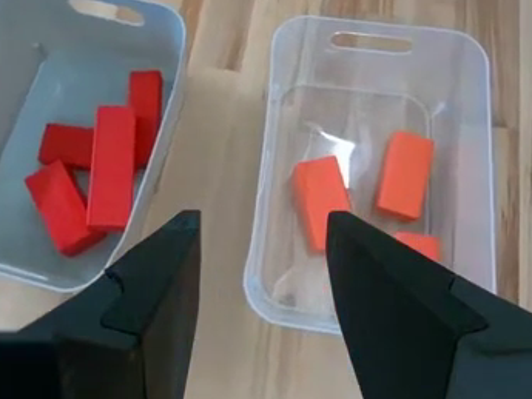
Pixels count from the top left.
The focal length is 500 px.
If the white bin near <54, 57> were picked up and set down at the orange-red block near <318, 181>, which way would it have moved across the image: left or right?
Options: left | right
right
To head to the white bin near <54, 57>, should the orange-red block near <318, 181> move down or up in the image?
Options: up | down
up
